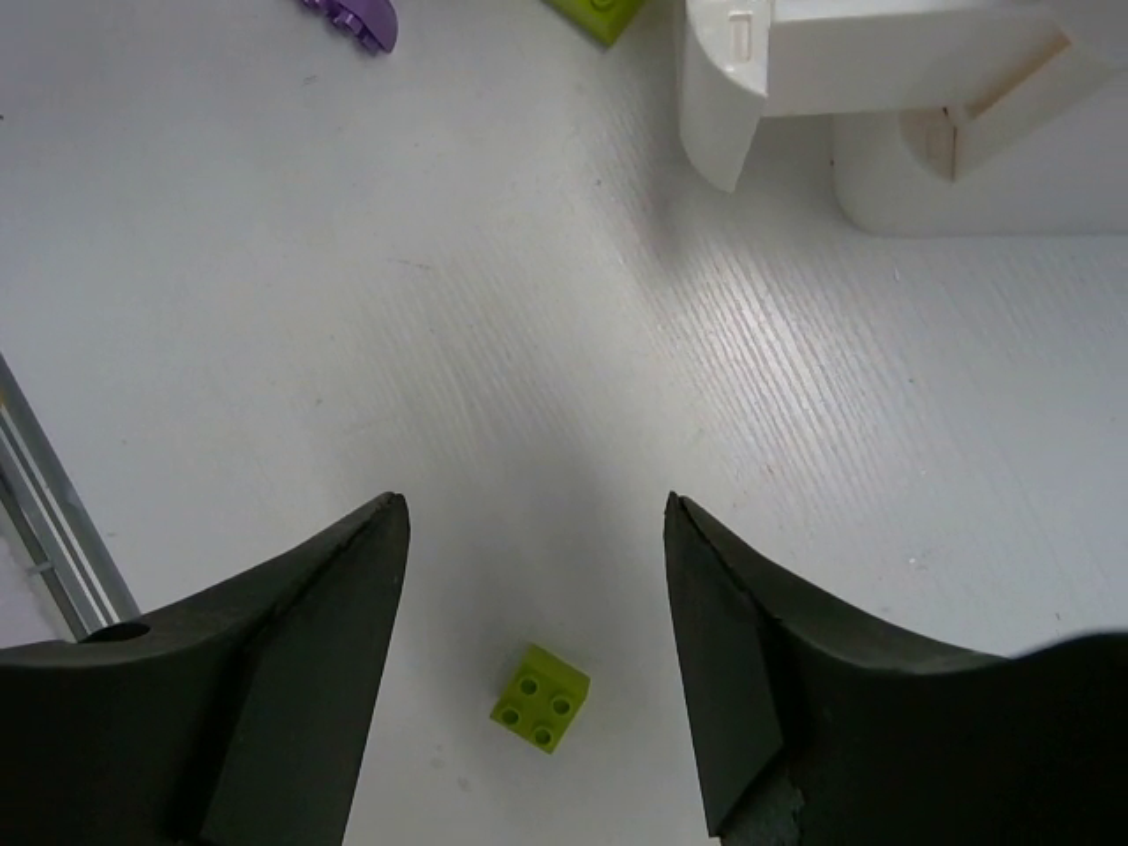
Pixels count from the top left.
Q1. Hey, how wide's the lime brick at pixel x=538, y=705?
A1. approx. 3.0 centimeters

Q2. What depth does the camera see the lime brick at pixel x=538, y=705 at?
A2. approx. 29.4 centimeters

